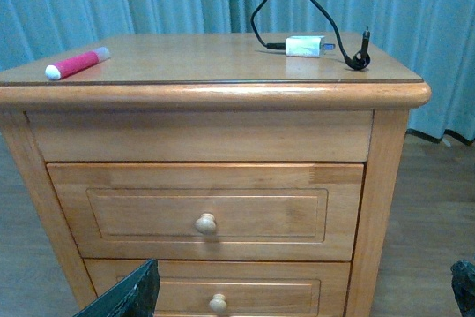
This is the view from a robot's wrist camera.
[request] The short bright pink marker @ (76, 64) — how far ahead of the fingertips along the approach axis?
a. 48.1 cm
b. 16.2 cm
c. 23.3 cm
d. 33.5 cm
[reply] d.
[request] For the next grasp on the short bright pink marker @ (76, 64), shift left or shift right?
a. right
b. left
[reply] b.
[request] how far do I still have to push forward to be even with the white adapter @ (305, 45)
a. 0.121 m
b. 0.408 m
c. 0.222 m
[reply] b.
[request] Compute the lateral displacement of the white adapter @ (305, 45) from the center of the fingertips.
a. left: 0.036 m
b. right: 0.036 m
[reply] b.
